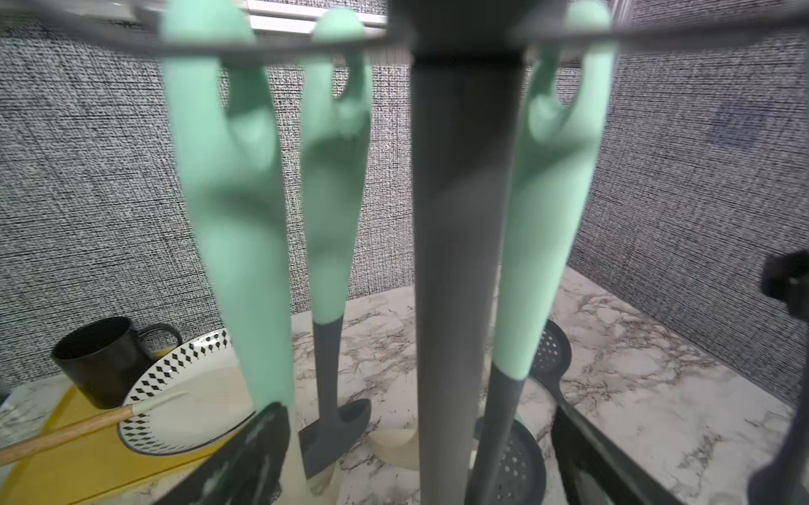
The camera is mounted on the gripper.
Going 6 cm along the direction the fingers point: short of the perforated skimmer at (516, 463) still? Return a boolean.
true
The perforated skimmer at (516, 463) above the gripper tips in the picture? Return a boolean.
false
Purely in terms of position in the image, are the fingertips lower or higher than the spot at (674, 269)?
lower
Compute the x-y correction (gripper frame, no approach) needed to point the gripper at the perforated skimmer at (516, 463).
12.3 cm to the right, 27.2 cm down
